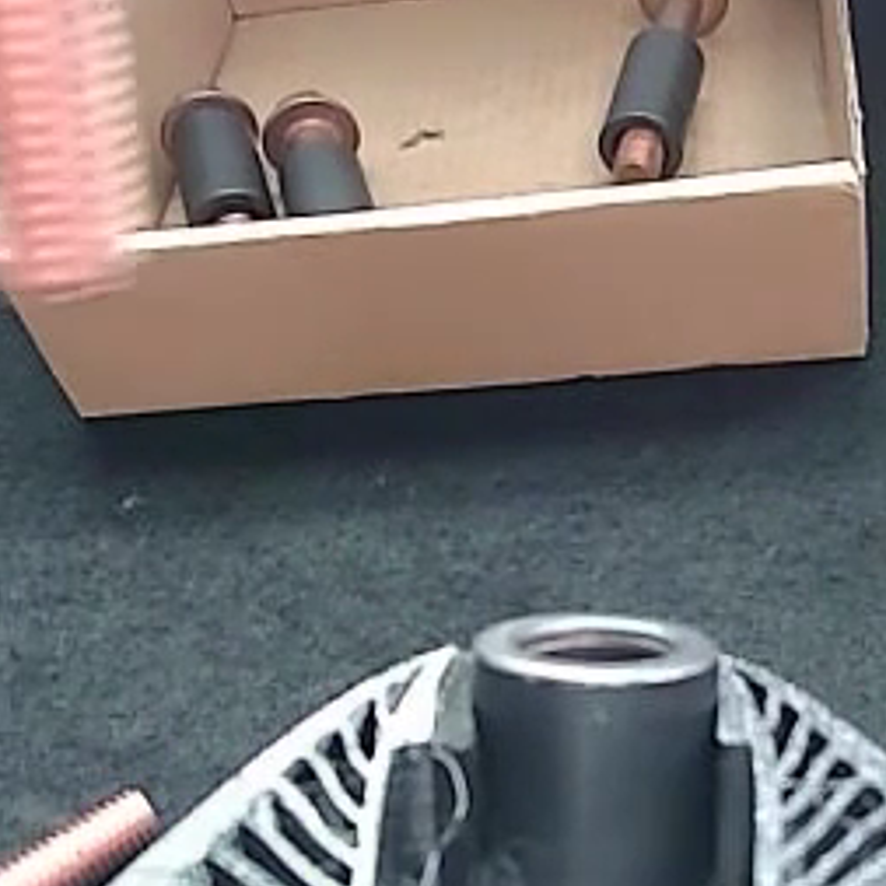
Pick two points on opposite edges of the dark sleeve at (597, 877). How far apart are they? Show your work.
True size ~ 1.8 cm
Opposite edges: (471, 875), (713, 879)
Size in the image = sqrt((713 - 471)**2 + (879 - 875)**2) = 242 px
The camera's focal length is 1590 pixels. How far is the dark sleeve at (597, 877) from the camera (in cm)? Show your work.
Distance from the camera = focal length * true size / size in the image = 1590 * 1.8 / 242 = 11.8 cm
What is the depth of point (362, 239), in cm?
27.2
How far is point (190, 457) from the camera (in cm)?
30.9
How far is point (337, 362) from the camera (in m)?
0.30
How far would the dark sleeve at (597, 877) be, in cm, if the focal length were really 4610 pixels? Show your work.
Distance from the camera = focal length * true size / size in the image = 4610 * 1.8 / 242 = 34.3 cm
